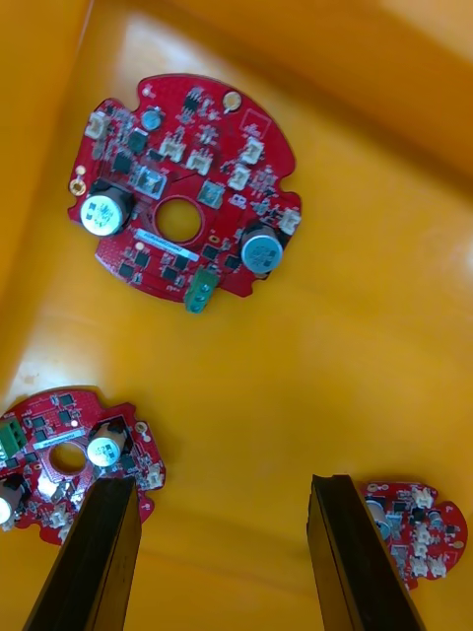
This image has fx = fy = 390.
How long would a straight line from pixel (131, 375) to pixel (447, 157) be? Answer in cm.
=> Taking depth into account, pixel (131, 375) and pixel (447, 157) are 17.3 cm apart.
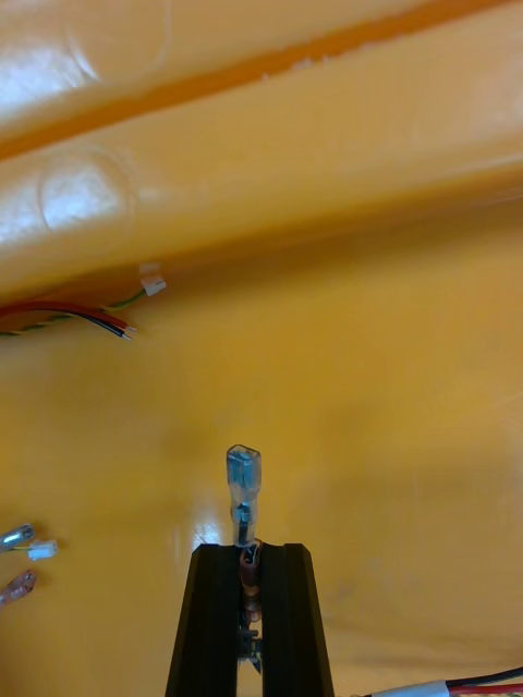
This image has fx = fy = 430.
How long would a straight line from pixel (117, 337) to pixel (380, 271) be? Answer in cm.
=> Taking depth into account, pixel (117, 337) and pixel (380, 271) are 7.5 cm apart.
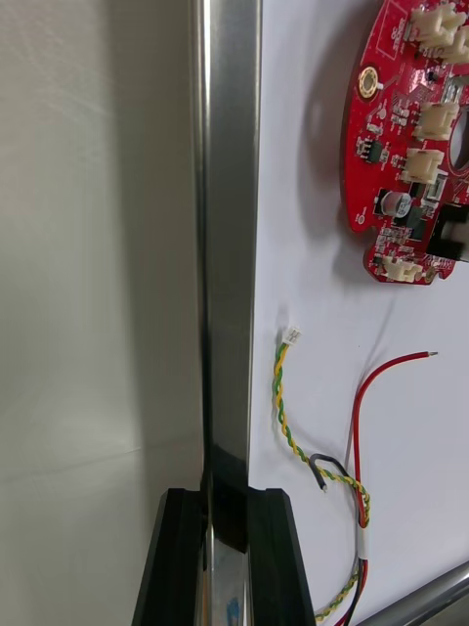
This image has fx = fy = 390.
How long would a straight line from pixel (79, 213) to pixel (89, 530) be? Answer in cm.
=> Taking depth into account, pixel (79, 213) and pixel (89, 530) are 9.9 cm apart.
